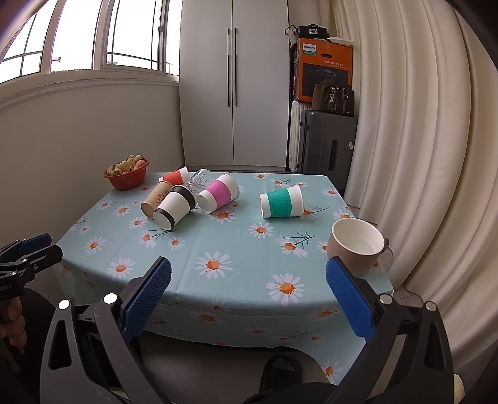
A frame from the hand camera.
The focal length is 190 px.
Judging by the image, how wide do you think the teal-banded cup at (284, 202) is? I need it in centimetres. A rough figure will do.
About 6 centimetres.

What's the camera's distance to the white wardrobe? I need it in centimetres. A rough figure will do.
About 121 centimetres.

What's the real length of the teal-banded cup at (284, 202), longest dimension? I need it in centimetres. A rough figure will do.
About 9 centimetres.

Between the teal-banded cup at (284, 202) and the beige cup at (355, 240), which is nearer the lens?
The beige cup.

